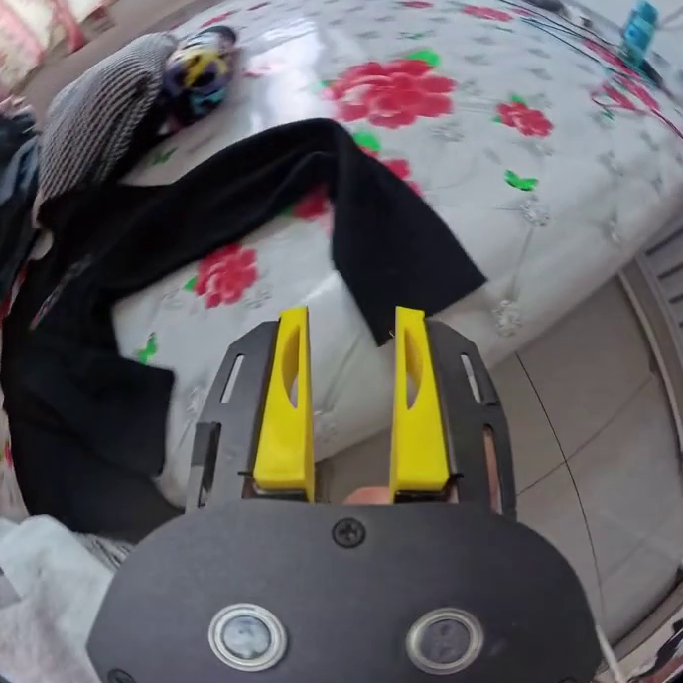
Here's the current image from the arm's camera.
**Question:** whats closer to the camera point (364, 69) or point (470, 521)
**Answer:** Point (470, 521) is closest.

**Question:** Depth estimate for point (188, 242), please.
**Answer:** Maybe 27.9 centimetres.

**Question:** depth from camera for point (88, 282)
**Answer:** Looks like 29.0 centimetres.

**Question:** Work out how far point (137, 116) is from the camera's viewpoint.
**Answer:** About 26.1 centimetres.

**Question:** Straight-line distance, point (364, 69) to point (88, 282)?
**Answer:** That's roughly 53.3 centimetres.

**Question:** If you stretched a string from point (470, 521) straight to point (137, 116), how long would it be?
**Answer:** That's roughly 54.5 centimetres.

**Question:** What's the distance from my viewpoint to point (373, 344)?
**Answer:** Estimated at 24.4 centimetres.

